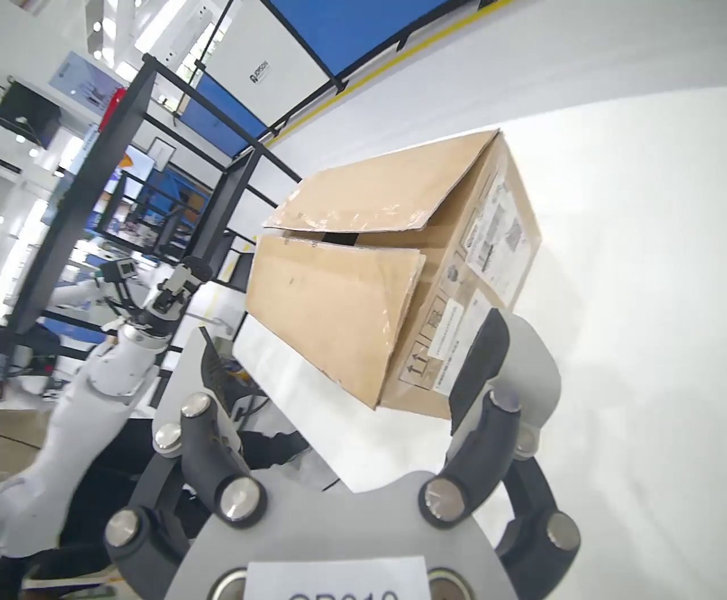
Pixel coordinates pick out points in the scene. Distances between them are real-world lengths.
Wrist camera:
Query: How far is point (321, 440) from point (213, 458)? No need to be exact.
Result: roughly 16 inches
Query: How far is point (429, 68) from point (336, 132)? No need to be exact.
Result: roughly 36 inches
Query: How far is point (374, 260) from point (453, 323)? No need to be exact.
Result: roughly 3 inches
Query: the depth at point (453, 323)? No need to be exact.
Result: roughly 9 inches
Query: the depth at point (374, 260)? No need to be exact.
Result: roughly 9 inches
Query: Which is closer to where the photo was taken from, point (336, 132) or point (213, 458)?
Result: point (213, 458)
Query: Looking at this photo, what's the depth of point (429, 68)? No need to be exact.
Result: roughly 71 inches
